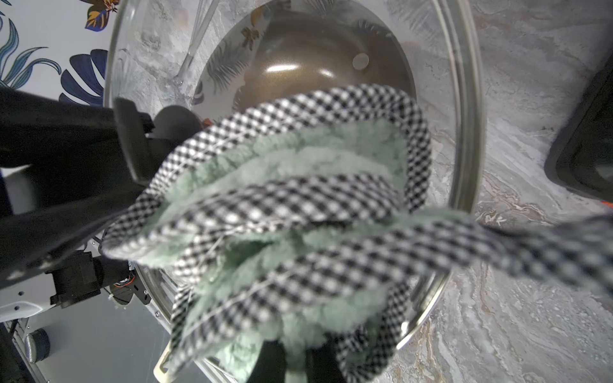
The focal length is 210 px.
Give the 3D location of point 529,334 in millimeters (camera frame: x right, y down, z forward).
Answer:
(283, 166, 261)

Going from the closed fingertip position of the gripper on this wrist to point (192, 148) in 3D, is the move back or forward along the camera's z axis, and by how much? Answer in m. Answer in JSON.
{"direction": "back", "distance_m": 0.018}

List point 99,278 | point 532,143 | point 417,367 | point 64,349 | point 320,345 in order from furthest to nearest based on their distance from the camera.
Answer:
1. point 64,349
2. point 99,278
3. point 417,367
4. point 532,143
5. point 320,345

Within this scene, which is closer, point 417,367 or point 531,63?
point 531,63

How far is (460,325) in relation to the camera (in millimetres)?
283

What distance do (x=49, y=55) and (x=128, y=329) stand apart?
606 millimetres

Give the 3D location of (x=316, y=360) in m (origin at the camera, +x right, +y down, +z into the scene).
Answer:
(0.006, 0.047, 0.063)

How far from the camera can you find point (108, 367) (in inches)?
20.62

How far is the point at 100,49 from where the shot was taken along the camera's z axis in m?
0.51

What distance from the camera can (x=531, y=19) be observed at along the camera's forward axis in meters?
0.26

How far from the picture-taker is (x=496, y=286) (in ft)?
0.89

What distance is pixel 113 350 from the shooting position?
1.692 feet

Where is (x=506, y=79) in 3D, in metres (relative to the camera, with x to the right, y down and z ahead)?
(0.264, -0.127, 0.270)

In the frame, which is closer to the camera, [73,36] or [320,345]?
[320,345]

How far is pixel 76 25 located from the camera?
1.573 feet

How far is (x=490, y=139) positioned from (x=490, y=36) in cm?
12.3

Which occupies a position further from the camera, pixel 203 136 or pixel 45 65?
pixel 45 65

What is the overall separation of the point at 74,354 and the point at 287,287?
2.848ft

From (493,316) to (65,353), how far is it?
0.97 metres

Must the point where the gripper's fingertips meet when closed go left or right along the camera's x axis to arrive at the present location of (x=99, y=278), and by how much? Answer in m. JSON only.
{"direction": "left", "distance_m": 0.402}

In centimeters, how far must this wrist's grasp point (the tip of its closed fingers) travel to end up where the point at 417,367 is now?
32.2

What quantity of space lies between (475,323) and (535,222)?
13.8cm

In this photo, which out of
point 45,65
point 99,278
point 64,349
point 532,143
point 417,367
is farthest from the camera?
point 64,349

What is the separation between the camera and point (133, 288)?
47.0 cm

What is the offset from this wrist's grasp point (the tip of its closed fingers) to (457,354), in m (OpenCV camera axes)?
(0.213, 0.155, 0.189)

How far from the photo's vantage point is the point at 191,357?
70mm

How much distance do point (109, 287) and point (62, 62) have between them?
49.8 cm
